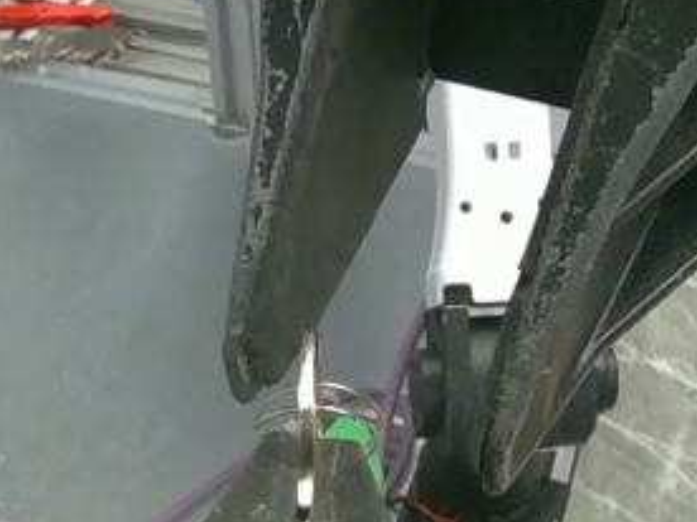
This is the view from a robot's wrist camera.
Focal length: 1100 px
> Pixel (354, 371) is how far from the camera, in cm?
Approx. 63.9 cm
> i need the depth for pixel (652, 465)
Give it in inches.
Approx. 23.8 in
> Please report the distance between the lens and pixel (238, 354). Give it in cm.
Approx. 15.2 cm
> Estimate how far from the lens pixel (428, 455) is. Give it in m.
Approx. 0.554 m
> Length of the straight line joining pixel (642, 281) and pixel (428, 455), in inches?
Approx. 15.7 in
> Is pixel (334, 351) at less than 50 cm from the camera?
Nope
